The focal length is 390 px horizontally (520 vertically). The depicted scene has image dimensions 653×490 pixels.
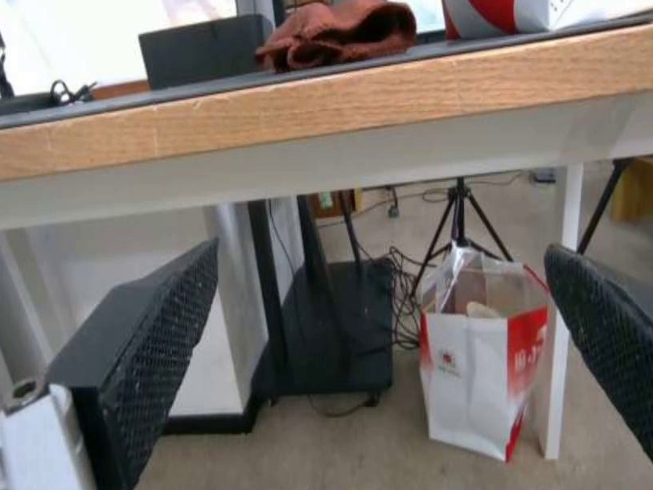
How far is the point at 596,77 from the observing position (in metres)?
0.18

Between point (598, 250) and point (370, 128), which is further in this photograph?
point (598, 250)

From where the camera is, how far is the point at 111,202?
10.36 inches

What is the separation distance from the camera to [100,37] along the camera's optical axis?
91.8cm

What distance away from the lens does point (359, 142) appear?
8.59 inches

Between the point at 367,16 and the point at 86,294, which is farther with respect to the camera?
the point at 86,294

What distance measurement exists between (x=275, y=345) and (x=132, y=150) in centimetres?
101.7

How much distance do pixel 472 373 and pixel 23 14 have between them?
1219 millimetres

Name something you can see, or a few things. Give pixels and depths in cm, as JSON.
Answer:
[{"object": "black box", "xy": [202, 49], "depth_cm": 72.2}]

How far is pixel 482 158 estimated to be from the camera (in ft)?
0.72

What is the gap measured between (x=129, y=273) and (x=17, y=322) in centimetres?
30.5

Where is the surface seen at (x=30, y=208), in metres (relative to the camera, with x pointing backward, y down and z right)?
(-0.276, -0.019, -0.200)

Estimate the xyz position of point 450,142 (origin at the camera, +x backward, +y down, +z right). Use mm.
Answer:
(-214, -42, 69)

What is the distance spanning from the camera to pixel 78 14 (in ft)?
2.99

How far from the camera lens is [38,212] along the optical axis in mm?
276

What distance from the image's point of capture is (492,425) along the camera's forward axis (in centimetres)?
91.5

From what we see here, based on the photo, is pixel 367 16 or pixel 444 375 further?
pixel 444 375

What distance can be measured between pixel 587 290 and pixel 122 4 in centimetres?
102.8
